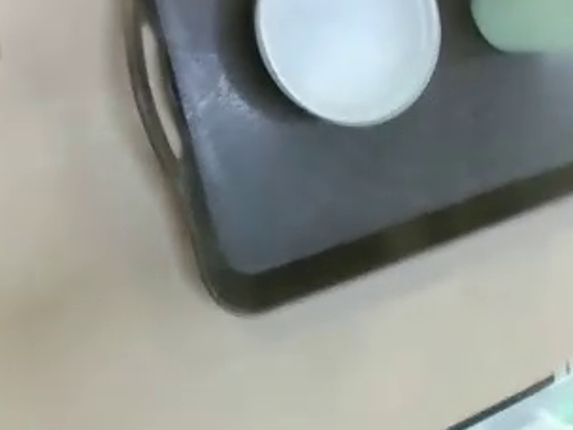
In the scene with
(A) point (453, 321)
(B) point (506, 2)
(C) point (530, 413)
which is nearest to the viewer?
(B) point (506, 2)

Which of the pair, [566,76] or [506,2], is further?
[566,76]

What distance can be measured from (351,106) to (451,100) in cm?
10.6

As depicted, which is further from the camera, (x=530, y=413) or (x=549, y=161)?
(x=530, y=413)

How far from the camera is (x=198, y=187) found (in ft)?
1.342

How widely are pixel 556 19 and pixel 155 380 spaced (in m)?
0.341

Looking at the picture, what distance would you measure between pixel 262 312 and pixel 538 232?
0.822 feet

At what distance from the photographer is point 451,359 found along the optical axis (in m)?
0.513

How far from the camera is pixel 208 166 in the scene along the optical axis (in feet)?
1.367

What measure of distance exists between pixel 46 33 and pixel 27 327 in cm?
17.4

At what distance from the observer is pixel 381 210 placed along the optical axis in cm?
46.5

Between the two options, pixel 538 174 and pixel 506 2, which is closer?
pixel 506 2

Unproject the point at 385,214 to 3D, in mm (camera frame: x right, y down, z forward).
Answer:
(68, -1, 466)

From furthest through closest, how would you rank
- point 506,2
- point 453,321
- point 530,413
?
1. point 530,413
2. point 453,321
3. point 506,2

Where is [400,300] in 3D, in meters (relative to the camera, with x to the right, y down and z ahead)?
(0.082, 0.062, 0.487)

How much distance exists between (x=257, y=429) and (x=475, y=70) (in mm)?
300

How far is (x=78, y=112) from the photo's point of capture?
0.387m

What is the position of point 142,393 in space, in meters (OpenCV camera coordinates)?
(-0.094, 0.113, 0.424)

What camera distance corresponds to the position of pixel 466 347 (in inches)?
20.32

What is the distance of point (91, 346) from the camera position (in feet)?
1.336

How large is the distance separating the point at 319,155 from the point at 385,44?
8.3cm

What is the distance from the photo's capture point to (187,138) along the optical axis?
0.409 meters

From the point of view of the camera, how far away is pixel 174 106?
1.333 feet
